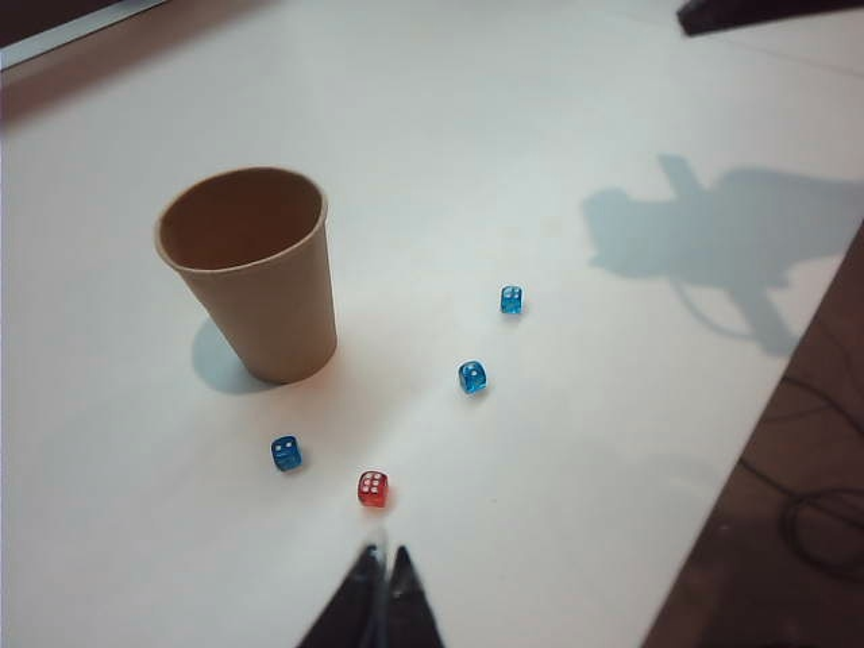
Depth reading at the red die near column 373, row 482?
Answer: 275 mm
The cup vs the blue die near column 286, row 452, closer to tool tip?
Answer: the blue die
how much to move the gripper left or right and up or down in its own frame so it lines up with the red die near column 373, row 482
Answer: left by 24 mm, then down by 116 mm
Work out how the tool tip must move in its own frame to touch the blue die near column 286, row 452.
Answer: left by 66 mm, then down by 112 mm, then forward by 158 mm
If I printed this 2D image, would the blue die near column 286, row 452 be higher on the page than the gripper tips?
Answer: yes
